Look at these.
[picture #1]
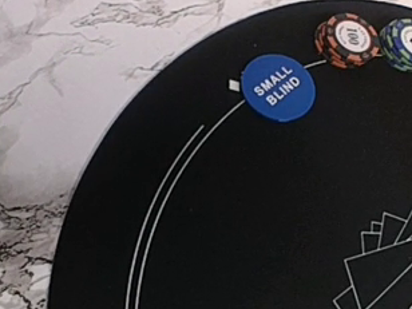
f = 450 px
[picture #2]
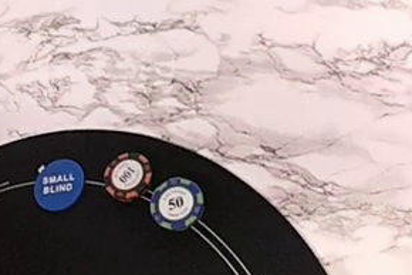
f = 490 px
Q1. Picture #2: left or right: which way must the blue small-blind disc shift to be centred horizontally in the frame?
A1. Right.

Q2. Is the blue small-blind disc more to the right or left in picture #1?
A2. Right.

